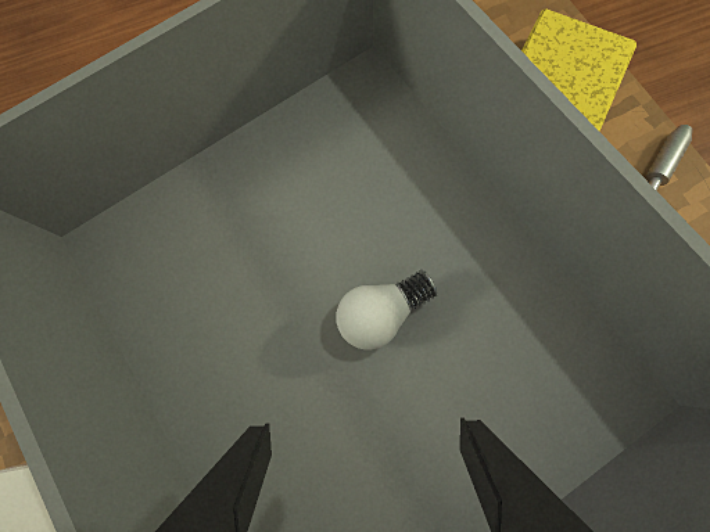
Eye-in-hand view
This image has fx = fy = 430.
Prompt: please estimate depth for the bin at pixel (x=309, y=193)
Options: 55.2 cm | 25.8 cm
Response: 25.8 cm

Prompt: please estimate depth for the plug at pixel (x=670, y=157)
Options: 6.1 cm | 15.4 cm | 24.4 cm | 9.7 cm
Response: 24.4 cm

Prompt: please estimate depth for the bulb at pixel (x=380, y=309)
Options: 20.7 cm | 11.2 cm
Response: 20.7 cm

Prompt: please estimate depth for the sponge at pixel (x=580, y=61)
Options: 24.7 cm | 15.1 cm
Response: 24.7 cm

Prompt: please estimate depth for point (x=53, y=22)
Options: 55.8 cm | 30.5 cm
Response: 30.5 cm

